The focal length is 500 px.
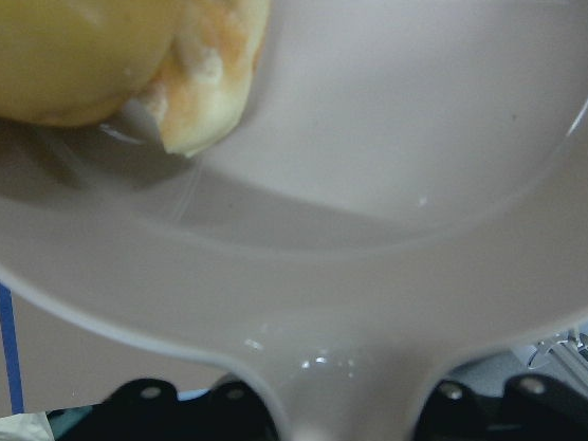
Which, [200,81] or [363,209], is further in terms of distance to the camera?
[363,209]

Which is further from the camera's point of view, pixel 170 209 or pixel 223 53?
pixel 170 209

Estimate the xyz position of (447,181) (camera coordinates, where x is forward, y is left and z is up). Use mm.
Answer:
(185, -57, 15)

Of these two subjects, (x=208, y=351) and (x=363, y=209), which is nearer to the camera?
(x=208, y=351)

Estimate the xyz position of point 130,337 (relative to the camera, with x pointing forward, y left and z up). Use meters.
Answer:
(0.128, 0.043, -0.031)

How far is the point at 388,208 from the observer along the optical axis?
18.6cm

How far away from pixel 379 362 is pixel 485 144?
10.0 centimetres

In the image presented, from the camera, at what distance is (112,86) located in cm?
12.7

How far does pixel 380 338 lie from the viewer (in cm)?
13.3

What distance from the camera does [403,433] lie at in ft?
0.36

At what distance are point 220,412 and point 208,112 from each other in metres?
0.10

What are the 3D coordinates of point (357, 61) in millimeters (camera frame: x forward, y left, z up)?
(182, -23, 58)

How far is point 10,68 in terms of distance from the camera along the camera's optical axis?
0.368ft

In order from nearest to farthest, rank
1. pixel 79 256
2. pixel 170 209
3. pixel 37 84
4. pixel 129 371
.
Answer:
1. pixel 37 84
2. pixel 79 256
3. pixel 170 209
4. pixel 129 371

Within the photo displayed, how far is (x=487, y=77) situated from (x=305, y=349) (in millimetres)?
122

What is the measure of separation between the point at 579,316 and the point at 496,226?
4.9cm

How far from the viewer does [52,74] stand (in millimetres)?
117

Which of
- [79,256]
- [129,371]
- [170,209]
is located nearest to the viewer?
[79,256]

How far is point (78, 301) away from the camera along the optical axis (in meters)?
0.13

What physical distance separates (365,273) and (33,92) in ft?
0.36

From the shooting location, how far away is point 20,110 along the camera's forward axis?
0.13 m

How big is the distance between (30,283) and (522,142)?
17.0 cm

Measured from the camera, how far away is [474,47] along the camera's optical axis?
18.2 cm
